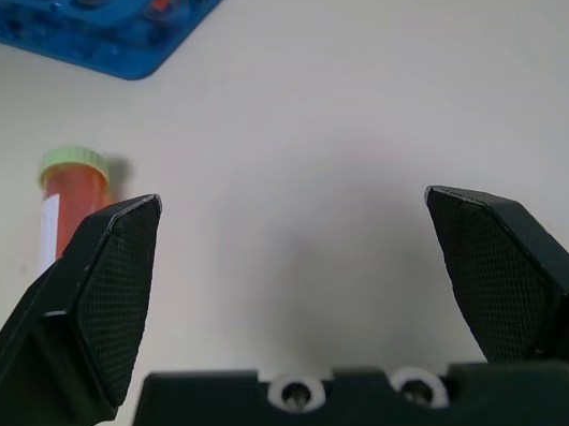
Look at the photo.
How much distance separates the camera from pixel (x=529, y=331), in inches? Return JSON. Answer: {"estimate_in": 2.7}
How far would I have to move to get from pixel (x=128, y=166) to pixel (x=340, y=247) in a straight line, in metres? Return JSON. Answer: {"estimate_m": 0.131}
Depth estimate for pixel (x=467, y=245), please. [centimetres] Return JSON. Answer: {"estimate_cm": 8.7}
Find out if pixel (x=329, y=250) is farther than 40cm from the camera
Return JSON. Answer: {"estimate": false}
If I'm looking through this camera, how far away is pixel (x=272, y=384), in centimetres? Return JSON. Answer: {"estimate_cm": 5.4}
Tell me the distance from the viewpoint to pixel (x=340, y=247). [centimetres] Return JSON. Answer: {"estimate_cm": 20.2}
